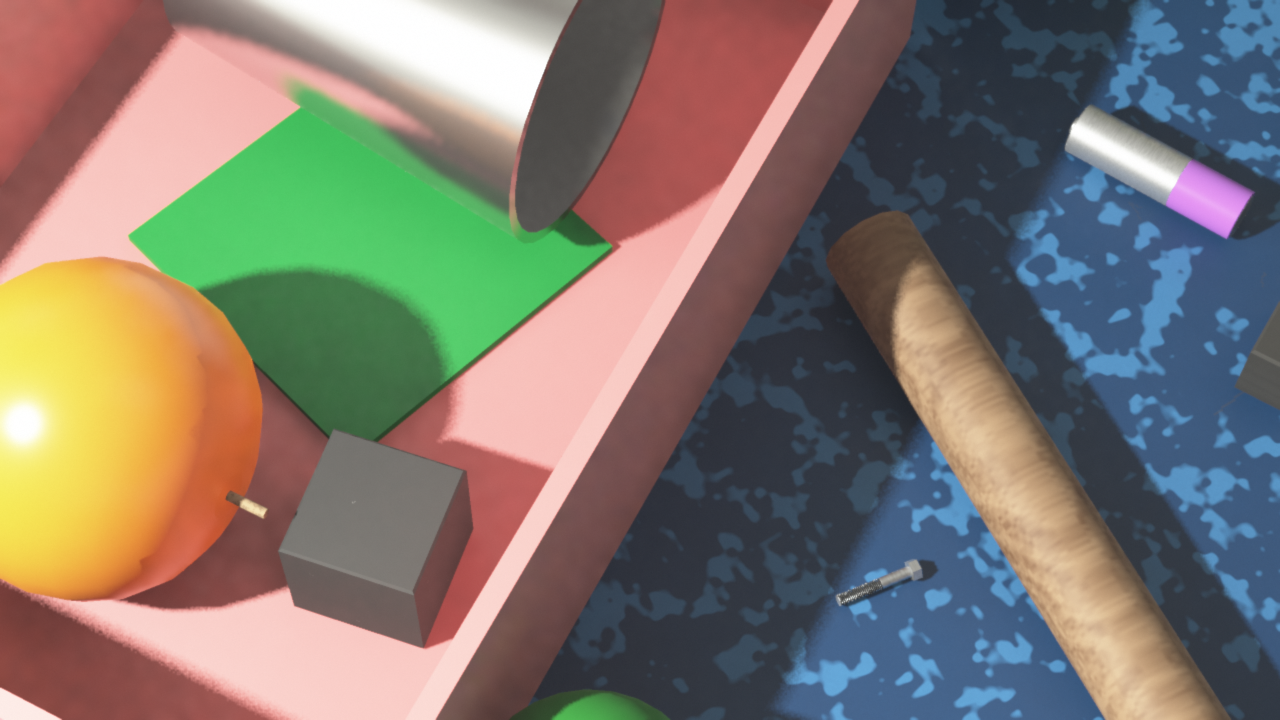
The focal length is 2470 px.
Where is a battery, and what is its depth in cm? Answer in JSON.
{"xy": [1159, 171], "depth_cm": 65.3}
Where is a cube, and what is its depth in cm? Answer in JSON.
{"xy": [377, 538], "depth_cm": 57.4}
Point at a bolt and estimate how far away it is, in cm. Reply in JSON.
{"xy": [882, 582], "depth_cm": 60.5}
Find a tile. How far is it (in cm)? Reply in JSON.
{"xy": [355, 273], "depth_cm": 64.4}
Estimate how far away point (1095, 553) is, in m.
0.586
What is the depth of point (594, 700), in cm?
54.3
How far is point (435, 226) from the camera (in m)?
0.651
